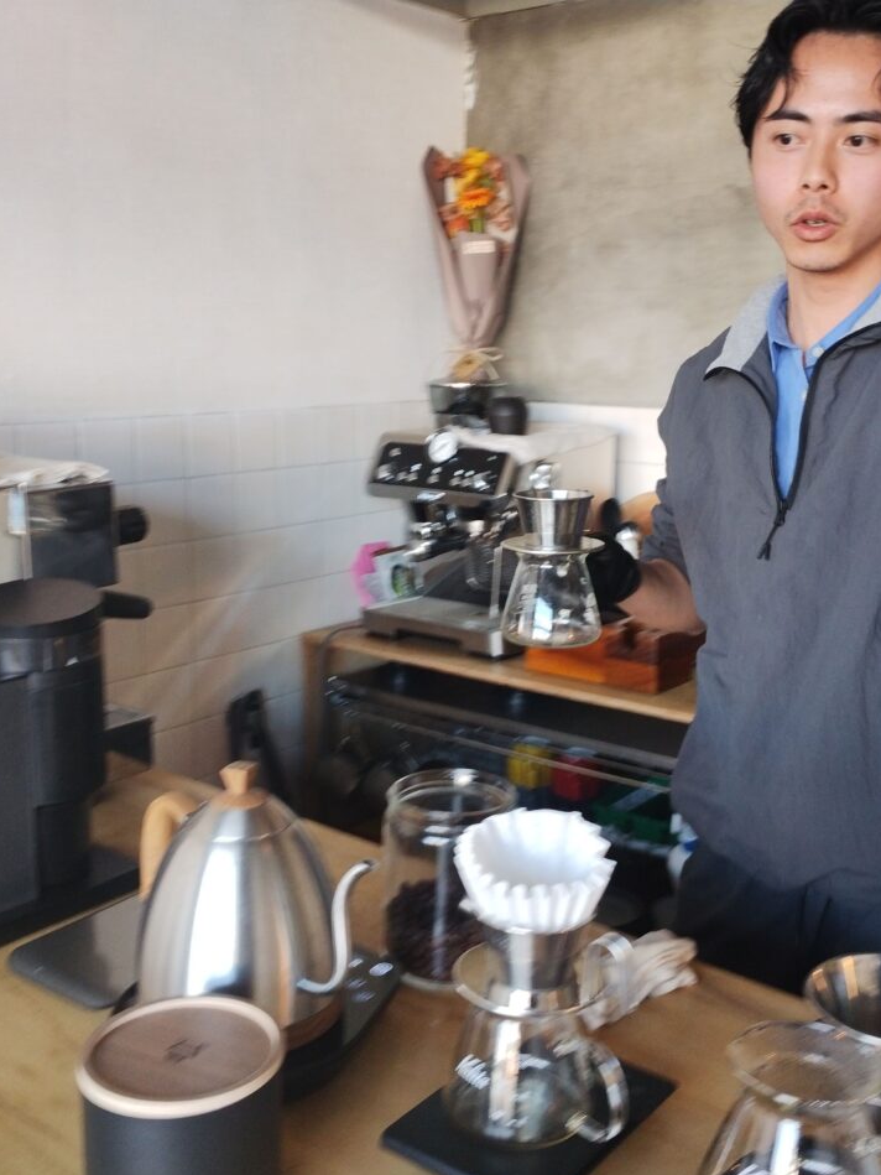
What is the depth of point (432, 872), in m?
1.060
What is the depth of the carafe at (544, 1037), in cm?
87.4
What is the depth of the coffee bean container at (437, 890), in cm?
111.9
